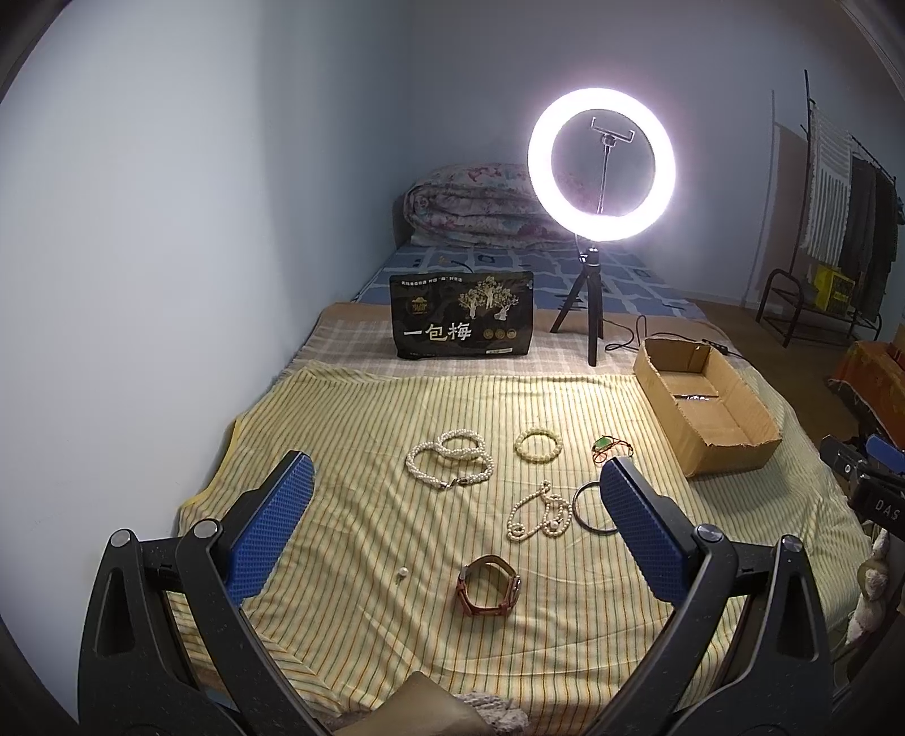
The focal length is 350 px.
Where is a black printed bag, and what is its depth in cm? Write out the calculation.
Position in the image: (463, 322)
Endpoints: (390, 316), (533, 312)
Apparent size = √((533 - 390)² + (316 - 312)²) = 143 px
Real size ≈ 24.2 cm
Depth = focal length × real size / apparent size = 350 × 24.2 / 143 = 59.2 cm
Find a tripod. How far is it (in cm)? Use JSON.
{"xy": [593, 294], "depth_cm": 58.2}
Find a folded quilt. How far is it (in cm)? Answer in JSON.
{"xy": [475, 207], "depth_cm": 123.7}
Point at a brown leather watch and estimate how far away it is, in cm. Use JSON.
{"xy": [488, 585], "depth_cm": 27.8}
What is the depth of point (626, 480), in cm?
8.8
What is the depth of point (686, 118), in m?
1.263
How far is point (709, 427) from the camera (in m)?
0.428
